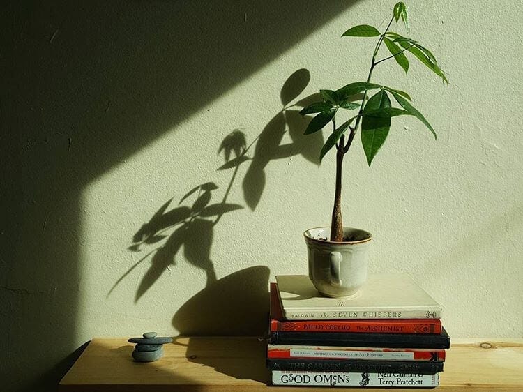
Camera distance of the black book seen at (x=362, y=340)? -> around 96.9 cm
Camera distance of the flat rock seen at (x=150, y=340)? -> around 104.3 cm
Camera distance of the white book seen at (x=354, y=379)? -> around 97.5 cm
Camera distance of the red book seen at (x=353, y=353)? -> around 97.3 cm
